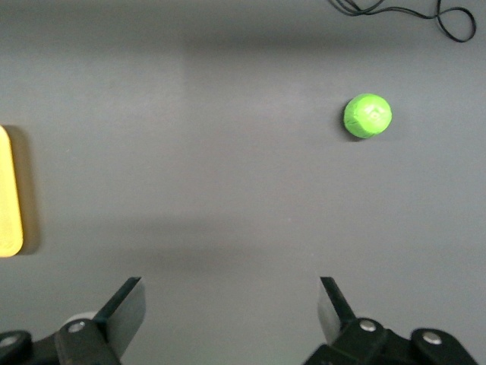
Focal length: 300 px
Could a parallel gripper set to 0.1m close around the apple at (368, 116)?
Yes.
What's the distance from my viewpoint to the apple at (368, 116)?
The apple at (368, 116) has a depth from the camera of 48cm.
